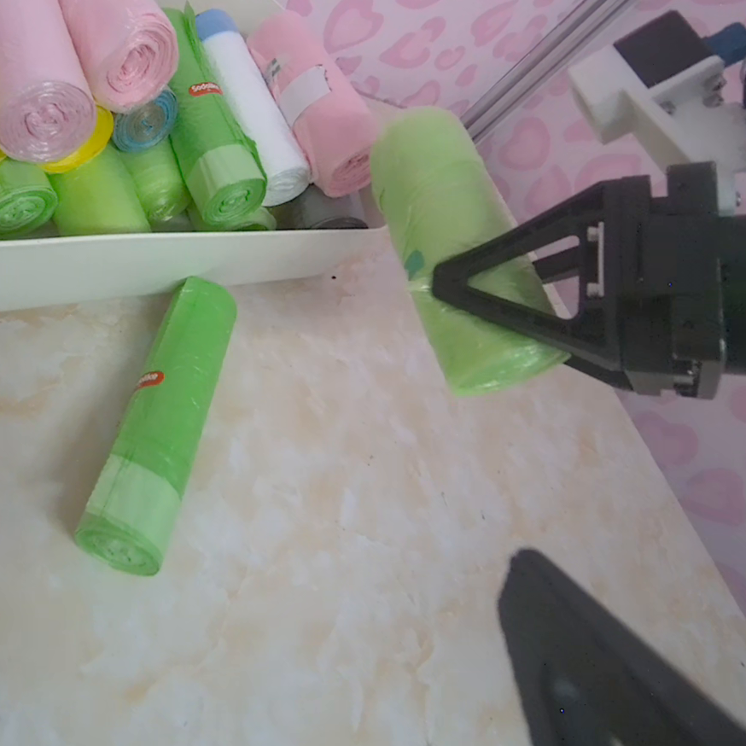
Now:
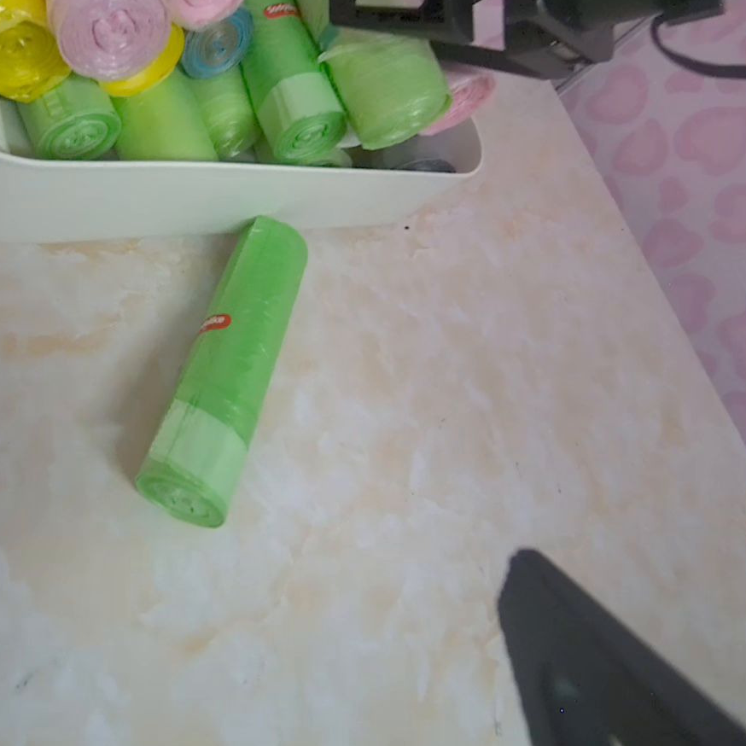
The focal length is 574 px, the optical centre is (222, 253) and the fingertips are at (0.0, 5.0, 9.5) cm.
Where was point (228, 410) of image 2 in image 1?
[162, 462]
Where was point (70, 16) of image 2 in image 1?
[3, 111]
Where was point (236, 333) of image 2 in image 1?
[168, 388]
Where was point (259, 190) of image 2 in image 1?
[189, 254]
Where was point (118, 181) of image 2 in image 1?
[54, 254]
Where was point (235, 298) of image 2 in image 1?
[168, 355]
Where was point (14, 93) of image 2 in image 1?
out of view
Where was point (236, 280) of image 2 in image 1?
[168, 338]
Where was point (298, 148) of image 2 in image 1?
[224, 211]
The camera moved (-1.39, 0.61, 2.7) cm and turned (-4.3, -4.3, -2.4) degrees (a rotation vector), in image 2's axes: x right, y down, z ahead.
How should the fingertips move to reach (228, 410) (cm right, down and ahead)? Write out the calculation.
Same point in image 1: (162, 462)
Lens distortion: small
With the camera's turn undone = (162, 462) rotated by (4.3, 4.3, 2.4) degrees = (199, 412)
Disparity in x = 199 - 228 = -29 px
Pixels from centre = 199 - 222 = -23 px
Depth = (focal length * move right - pixels from centre * move ahead) / disparity = (574 * (-1.39) - (-23) * 2.7) / (-29) = (-797.86 - (-62.1)) / (-29) = -735.76 / (-29) = 25.4 cm
Right of the camera ~ 0.3 cm
Down from the camera ~ 6.5 cm
From the fingertips = (right, down, depth) - fingertips = (0.3, 6.5, 25.4) - (0.0, 5.0, 9.5) = (0.3, 1.5, 15.9) cm
Would the fingertips close on that exact spot? no
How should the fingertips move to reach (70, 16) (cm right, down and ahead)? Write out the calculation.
Same point in image 1: (3, 111)
Lens distortion: small, but non-square pixels can throw off triangulation
Estimated depth ~ 22.2 cm
Right of the camera ~ -5.9 cm
Down from the camera ~ -8.6 cm
From the fingertips = (right, down, depth) - fingertips = (-5.9, -8.6, 22.2) - (0.0, 5.0, 9.5) = (-5.9, -13.6, 12.7) cm
Would the fingertips close on that exact spot? no
